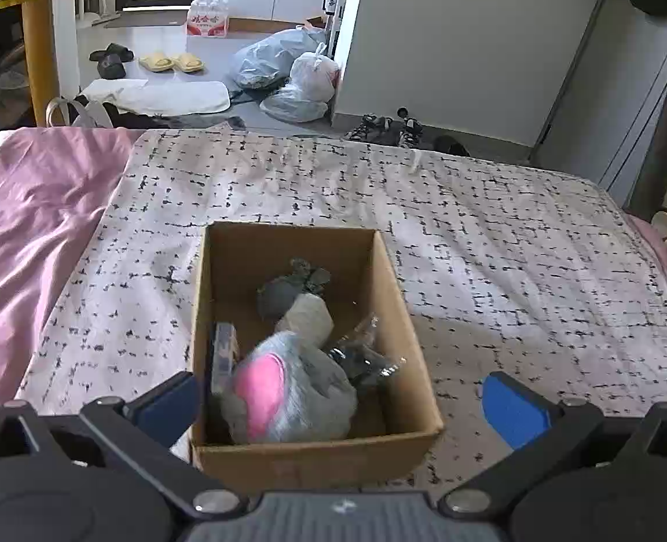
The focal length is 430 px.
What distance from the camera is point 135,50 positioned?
1.993 m

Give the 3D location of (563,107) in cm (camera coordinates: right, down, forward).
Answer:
(99.3, -70.9, 158.6)

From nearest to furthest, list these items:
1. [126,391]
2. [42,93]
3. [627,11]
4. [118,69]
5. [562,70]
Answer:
[126,391], [42,93], [627,11], [562,70], [118,69]

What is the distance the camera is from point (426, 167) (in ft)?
2.239

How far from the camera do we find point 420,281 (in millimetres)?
508

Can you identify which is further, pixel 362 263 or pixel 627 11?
pixel 627 11

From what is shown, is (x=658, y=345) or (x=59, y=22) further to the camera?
(x=59, y=22)

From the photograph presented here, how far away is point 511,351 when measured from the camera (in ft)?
1.445

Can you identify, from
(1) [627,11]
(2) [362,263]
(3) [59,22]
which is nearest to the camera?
(2) [362,263]

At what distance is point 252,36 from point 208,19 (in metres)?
0.295

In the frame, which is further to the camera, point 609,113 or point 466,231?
point 609,113

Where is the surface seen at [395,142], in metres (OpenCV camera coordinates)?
(0.230, -0.478, 1.553)

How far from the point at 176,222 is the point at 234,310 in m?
0.175

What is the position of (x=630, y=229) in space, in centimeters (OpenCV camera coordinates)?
(55.9, -7.9, 67.2)

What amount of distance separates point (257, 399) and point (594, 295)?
1.684 ft

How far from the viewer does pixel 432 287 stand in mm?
505

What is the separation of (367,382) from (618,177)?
1.452 m

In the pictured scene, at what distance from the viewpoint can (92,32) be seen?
219.0 cm

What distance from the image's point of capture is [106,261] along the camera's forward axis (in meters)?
0.450

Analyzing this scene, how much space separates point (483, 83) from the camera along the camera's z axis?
5.129ft

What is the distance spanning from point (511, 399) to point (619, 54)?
1728mm

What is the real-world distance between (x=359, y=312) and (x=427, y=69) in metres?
1.400

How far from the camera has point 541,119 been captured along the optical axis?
1.684 metres
